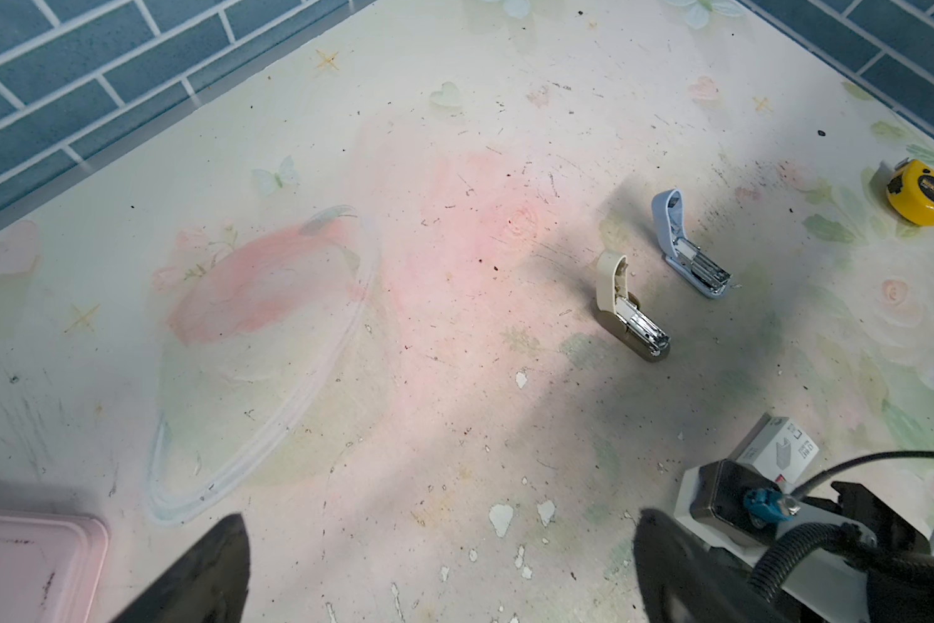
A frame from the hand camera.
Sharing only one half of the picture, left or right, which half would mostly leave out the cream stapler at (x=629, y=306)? left
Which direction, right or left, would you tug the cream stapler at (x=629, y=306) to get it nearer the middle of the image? left
